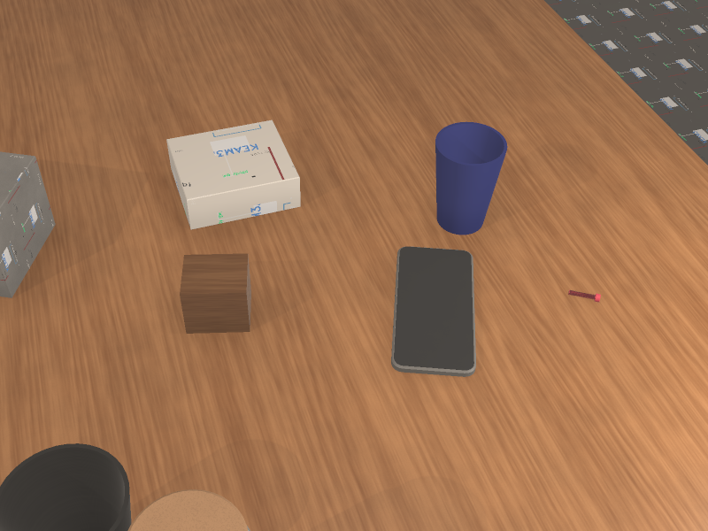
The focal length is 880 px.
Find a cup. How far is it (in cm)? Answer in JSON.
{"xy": [465, 180], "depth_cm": 82.9}
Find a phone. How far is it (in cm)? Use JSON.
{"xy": [434, 312], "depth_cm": 80.3}
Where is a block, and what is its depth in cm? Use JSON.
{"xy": [216, 293], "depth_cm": 75.4}
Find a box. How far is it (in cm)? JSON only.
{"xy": [234, 173], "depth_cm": 88.5}
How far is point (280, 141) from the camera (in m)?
0.925
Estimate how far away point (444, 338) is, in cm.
78.2
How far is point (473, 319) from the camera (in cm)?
80.0
